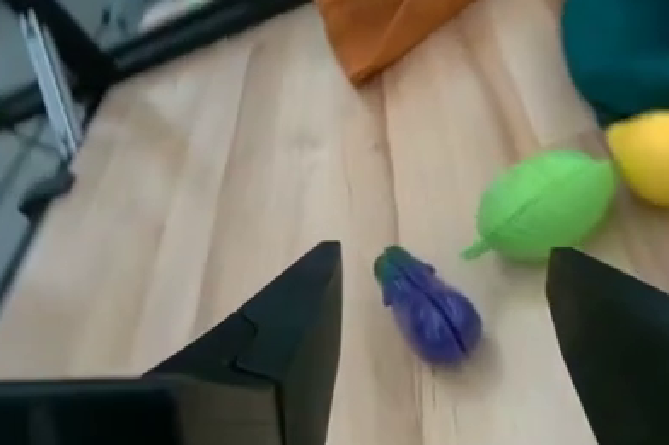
What is the distance between the camera and the purple toy eggplant at (437, 317)? Use millimeters. No need to be exact.

246

What does the purple toy eggplant at (437, 317) measure across? Use millimeters. No need to be exact.

31

